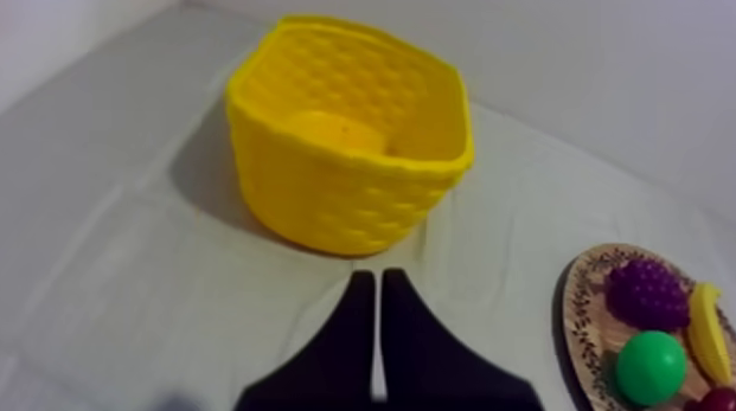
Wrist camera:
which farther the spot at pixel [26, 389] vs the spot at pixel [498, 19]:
spot at pixel [498, 19]
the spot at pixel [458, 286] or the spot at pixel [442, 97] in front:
spot at pixel [458, 286]
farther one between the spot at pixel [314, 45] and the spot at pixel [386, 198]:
spot at pixel [314, 45]
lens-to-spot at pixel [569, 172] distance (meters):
0.647
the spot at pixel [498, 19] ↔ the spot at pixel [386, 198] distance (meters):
0.446
